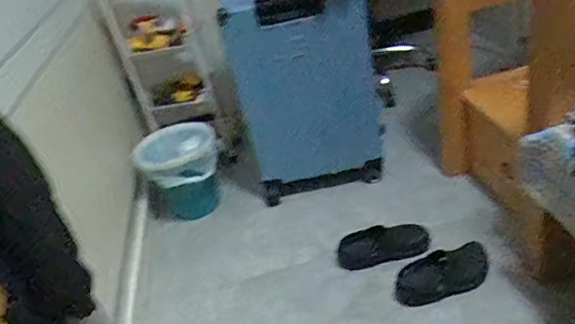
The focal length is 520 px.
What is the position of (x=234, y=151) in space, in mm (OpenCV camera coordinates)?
(-183, -36, 1779)

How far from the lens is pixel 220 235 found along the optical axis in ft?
5.108

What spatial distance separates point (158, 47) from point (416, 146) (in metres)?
1.013

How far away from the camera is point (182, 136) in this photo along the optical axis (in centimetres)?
163.2

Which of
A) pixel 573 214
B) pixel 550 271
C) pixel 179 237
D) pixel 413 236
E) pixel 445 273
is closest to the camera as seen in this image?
pixel 573 214

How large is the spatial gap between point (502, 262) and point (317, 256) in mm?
458

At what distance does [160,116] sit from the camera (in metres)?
1.924

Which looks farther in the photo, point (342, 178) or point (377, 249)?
point (342, 178)

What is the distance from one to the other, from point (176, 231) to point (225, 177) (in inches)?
9.61

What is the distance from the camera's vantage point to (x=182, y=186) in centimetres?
158.8

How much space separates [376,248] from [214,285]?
0.457 meters

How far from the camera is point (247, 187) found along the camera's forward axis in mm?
1757

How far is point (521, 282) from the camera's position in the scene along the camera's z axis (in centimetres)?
117.7

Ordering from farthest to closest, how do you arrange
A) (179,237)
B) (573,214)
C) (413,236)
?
(179,237)
(413,236)
(573,214)

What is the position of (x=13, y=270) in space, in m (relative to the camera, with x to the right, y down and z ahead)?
(-0.480, 0.190, 0.907)

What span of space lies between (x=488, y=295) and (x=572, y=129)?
436mm

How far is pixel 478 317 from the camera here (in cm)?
116.8

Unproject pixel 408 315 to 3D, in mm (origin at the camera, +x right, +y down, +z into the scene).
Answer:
(287, 362, 1222)

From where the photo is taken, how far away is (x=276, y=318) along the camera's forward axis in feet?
4.240

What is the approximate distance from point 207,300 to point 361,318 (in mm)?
409

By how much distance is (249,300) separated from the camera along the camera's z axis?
1.349 meters

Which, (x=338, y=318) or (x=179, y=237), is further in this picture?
(x=179, y=237)

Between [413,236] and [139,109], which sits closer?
[413,236]
